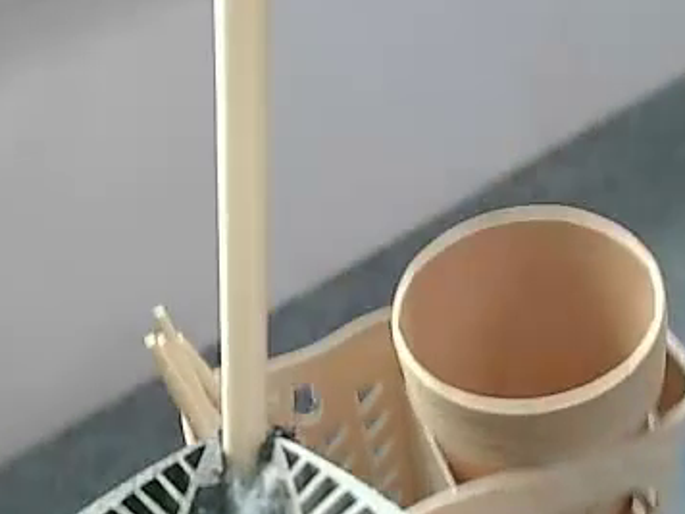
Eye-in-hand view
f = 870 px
Operator: Which would the camera see as farther away: the surface at column 137, row 303 or the surface at column 291, row 395?
Robot: the surface at column 137, row 303
Operator: Compared with the surface at column 641, row 99, is the surface at column 583, row 253 closer to the camera?
Robot: yes
Operator: am i right that the surface at column 670, row 301 is further from camera than the surface at column 528, row 428
Robot: yes
